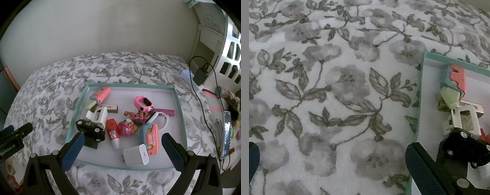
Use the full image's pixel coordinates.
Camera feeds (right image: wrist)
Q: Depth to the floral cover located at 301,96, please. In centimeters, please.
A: 27.2 cm
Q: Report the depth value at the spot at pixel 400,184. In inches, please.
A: 8.8 in
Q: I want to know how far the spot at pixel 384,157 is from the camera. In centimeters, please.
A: 23.9 cm
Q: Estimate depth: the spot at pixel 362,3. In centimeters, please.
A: 40.7 cm
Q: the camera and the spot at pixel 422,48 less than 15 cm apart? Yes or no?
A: No
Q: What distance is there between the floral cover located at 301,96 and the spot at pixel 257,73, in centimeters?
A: 10.0 cm
